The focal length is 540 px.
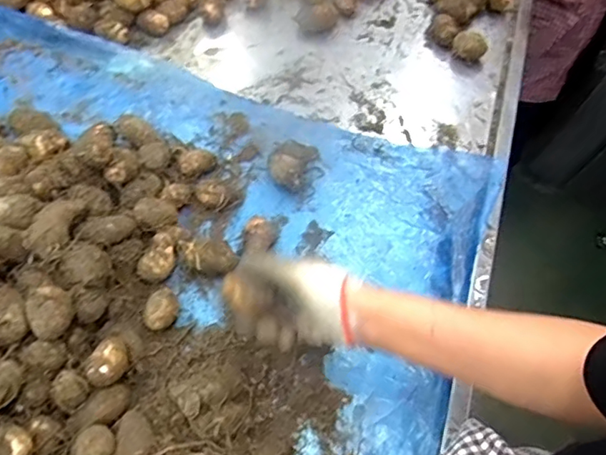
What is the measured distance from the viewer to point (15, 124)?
0.70 meters

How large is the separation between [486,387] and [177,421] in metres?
0.29

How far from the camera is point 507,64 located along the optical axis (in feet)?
2.57

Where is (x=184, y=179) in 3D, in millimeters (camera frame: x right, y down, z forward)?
(-147, -60, 677)

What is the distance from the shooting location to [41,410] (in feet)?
1.64

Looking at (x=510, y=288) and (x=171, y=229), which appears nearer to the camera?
(x=171, y=229)

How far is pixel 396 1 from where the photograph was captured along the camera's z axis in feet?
2.83

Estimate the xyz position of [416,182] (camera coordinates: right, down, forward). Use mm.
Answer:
(147, -58, 693)

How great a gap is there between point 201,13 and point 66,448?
628mm

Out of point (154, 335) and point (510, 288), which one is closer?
point (154, 335)

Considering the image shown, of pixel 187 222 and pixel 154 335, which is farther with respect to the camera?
pixel 187 222

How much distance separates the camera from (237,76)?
2.590ft

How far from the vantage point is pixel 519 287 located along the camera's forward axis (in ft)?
4.79

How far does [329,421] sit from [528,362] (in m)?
0.21

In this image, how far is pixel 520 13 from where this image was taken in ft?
2.73

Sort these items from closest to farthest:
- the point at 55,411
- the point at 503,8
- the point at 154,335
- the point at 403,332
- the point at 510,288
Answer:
the point at 403,332
the point at 55,411
the point at 154,335
the point at 503,8
the point at 510,288

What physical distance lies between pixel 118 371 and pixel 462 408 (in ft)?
1.11

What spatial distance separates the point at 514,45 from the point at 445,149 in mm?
227

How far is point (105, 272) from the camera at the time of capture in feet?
1.76

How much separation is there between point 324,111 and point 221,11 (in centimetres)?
23.5

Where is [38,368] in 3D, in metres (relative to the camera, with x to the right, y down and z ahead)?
(-0.236, 0.126, 0.493)

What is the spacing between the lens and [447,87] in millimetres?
768

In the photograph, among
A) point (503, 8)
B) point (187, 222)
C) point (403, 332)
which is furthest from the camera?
point (503, 8)
